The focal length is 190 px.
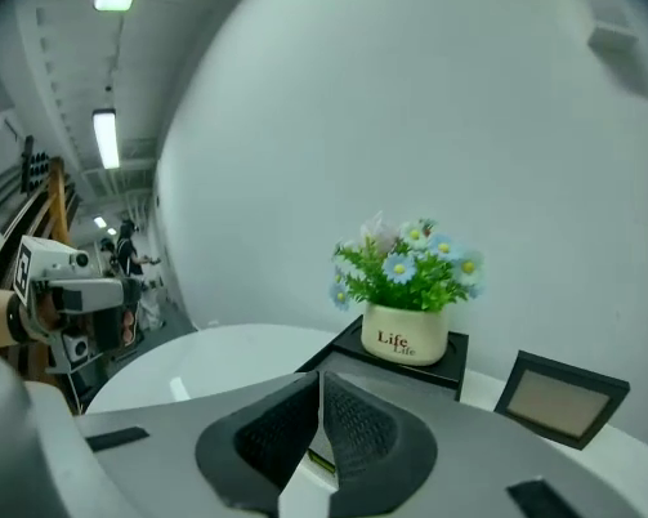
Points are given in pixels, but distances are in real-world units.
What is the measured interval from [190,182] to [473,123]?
4.528 feet

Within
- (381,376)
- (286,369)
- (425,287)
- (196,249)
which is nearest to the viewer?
(425,287)

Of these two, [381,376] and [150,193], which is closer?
[381,376]

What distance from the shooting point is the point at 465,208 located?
0.858 ft

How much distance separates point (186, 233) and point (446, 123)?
5.311 feet

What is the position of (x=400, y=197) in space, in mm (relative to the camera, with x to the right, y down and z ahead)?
(134, -110, 329)

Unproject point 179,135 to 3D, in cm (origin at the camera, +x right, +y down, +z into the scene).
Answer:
(-102.4, -90.8, 110.3)

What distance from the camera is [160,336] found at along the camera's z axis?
1.951m

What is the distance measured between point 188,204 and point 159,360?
109.5cm

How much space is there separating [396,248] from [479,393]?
10.62 inches

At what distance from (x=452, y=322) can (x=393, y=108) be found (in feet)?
1.294

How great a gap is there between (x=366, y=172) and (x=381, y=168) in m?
0.032

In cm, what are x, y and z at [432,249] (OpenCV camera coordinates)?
(10.1, -1.0, 16.9)

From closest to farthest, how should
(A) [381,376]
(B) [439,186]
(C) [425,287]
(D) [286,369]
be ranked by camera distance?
(C) [425,287]
(A) [381,376]
(B) [439,186]
(D) [286,369]

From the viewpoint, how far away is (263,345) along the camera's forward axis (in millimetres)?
449

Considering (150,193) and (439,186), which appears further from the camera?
(150,193)

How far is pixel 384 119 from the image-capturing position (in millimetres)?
309

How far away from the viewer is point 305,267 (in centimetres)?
52.4

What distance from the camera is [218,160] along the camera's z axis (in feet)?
2.463

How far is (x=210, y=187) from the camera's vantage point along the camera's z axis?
85.4 cm

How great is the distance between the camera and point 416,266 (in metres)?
0.194

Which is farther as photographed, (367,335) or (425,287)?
(367,335)

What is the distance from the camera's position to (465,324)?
0.933 feet
